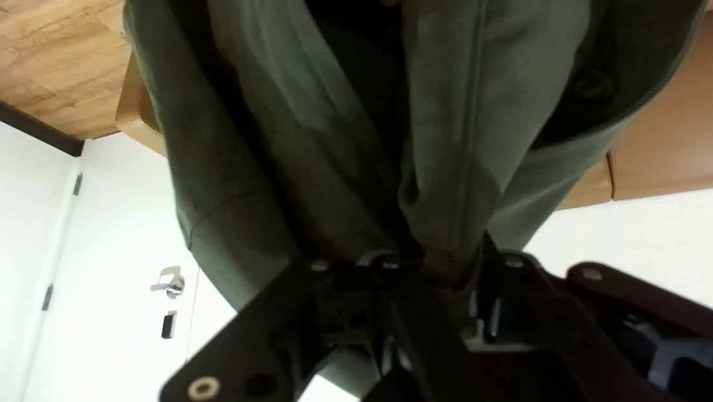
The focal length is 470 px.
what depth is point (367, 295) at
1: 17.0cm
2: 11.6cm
2: 11.6cm
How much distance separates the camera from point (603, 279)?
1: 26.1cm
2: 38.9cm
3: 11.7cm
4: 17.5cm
3: 11.7cm
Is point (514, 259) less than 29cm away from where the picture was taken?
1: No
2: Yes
2: Yes
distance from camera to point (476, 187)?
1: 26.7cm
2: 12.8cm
2: 12.8cm
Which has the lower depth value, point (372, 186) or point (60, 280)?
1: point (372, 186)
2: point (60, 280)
1: point (372, 186)
